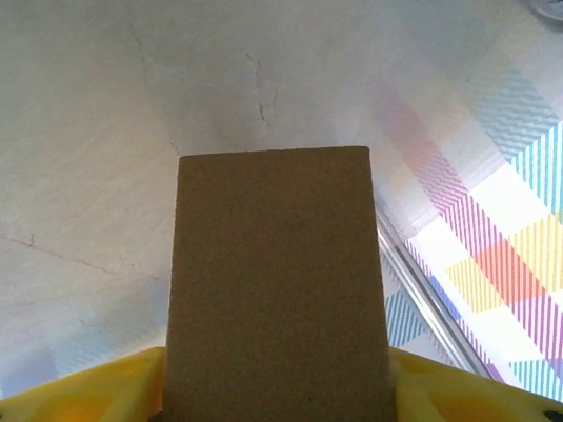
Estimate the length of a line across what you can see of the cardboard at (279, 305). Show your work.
Physical span ≈ 3.9 cm
Opposite edges: (170, 306), (382, 305)
Apparent span = √((382 - 170)² + (306 - 305)²) = 212 px
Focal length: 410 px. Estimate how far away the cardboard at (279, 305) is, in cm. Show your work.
Depth = focal length · physical span / apparent span = 410 · 3.9 / 212 = 7.5 cm
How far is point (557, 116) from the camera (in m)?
0.388
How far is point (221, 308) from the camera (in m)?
0.076
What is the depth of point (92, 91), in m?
0.083
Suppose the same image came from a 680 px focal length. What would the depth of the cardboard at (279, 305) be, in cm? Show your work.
Depth = focal length · physical span / apparent span = 680 · 3.9 / 212 = 12.5 cm
